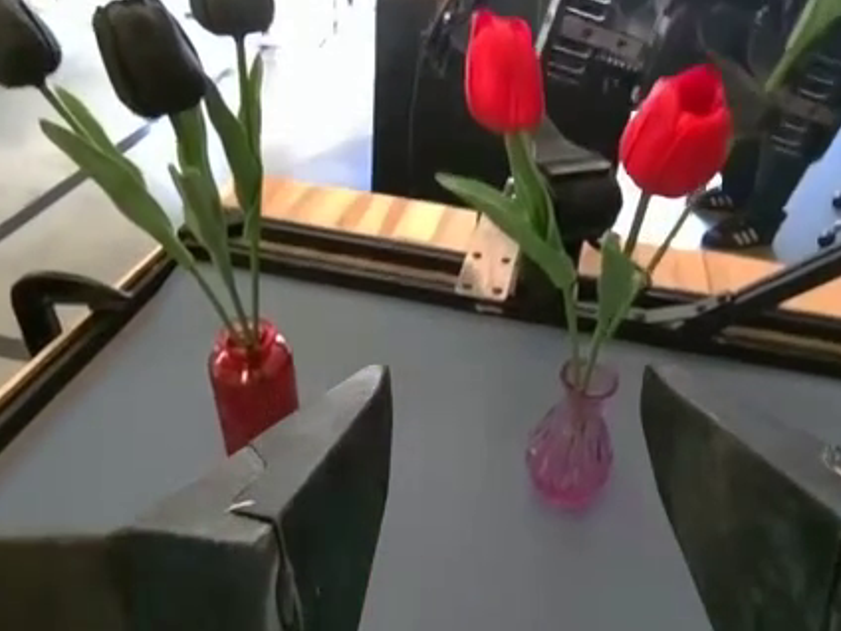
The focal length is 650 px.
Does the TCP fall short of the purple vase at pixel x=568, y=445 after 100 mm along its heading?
Yep
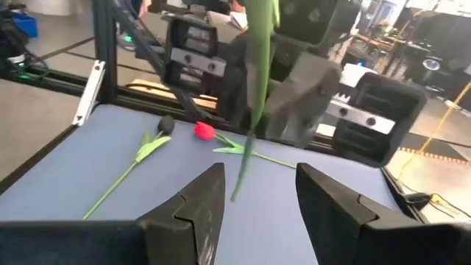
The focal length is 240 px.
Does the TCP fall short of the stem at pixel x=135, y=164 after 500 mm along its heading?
Nope
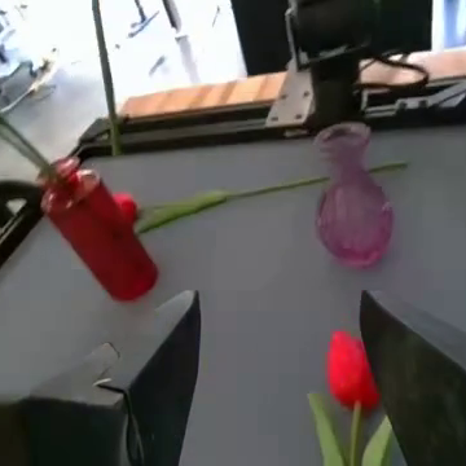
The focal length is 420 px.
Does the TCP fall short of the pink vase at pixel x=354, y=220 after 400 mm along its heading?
Nope
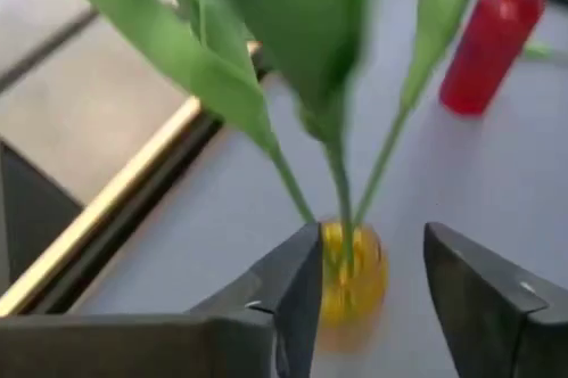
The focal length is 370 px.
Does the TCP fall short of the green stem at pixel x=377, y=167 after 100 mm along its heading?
Yep
